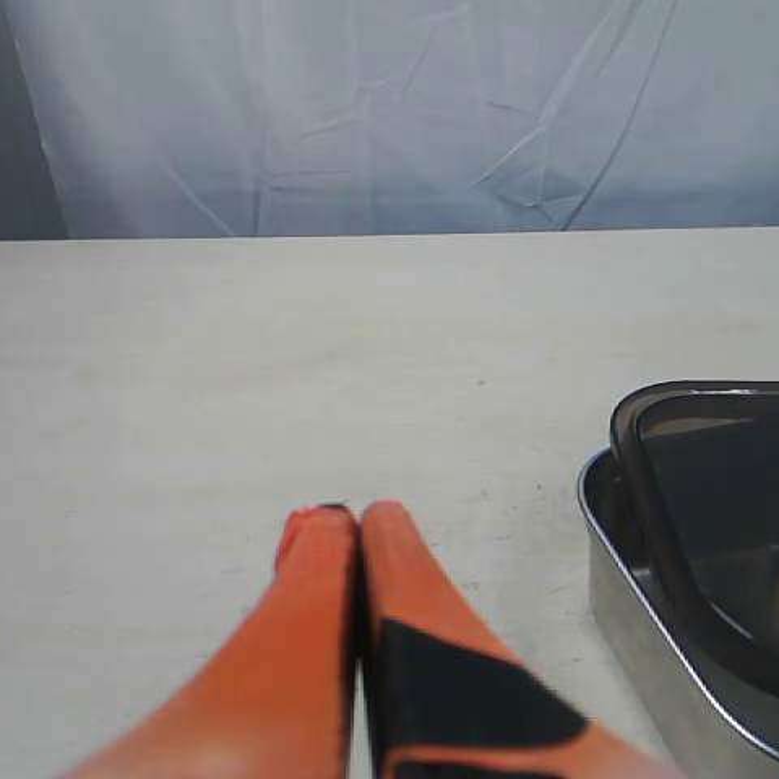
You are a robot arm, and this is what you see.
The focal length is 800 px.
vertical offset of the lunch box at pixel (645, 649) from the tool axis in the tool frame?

down: 123 mm

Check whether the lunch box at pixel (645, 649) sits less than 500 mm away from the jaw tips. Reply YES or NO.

YES

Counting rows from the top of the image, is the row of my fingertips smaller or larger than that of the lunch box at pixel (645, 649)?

smaller

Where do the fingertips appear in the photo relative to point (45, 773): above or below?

above

